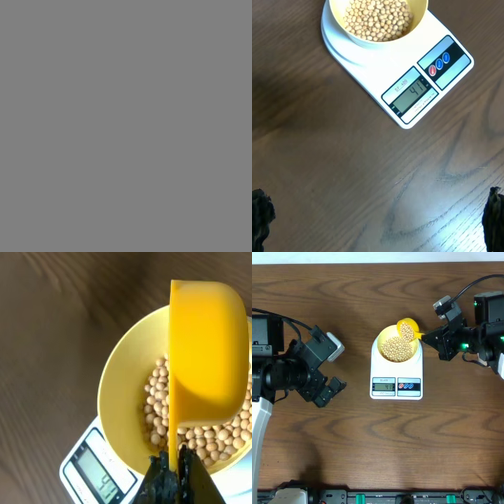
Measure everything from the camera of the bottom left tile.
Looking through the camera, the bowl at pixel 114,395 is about 22.8 cm away.
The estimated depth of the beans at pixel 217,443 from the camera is 20.1 cm.
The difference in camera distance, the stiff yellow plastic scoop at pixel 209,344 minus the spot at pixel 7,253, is -44.4 cm.
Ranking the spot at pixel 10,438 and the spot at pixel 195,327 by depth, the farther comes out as the spot at pixel 10,438.
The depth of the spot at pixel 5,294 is 49.8 cm.
